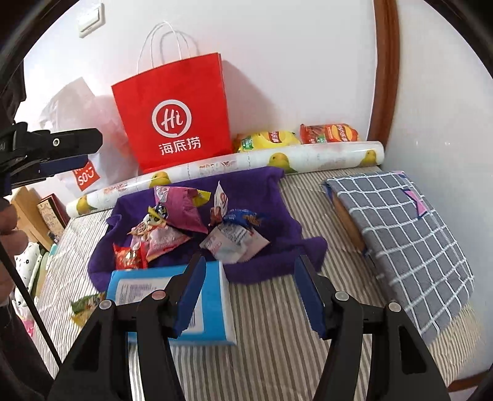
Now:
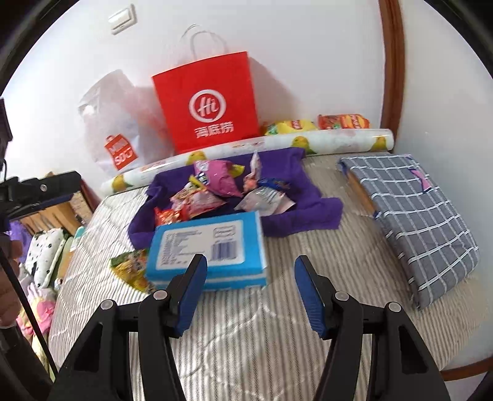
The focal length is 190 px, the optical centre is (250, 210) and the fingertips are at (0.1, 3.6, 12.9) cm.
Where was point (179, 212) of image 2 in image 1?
[137, 252]
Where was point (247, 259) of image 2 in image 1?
[208, 328]
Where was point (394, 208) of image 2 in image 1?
[387, 246]
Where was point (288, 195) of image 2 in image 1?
[261, 233]
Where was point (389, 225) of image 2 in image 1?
[381, 267]
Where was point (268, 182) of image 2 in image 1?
[237, 217]
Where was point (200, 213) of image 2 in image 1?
[159, 255]
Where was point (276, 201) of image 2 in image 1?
[246, 242]
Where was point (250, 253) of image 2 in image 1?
[211, 320]
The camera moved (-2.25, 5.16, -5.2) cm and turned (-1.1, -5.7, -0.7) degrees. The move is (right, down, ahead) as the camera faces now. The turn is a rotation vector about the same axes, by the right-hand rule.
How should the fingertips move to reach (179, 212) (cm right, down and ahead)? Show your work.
Same point in image 1: (137, 252)
Lens distortion: too large to triangulate
Estimated depth ~ 31.1 cm
Right of the camera ~ -12.2 cm
Down from the camera ~ 0.4 cm
From the fingertips = (right, down, depth) - fingertips = (-12.2, 0.4, 31.1) - (0.1, 3.6, 12.9) = (-12.3, -3.2, 18.2) cm
Between the fingers? no
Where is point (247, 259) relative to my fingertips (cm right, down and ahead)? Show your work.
Same point in image 1: (208, 328)
Lens distortion: too large to triangulate
Estimated depth ~ 20.6 cm
Right of the camera ~ -0.3 cm
Down from the camera ~ 5.5 cm
From the fingertips = (right, down, depth) - fingertips = (-0.3, 5.5, 20.6) - (0.1, 3.6, 12.9) = (-0.4, 1.9, 7.7) cm
Between the fingers? no
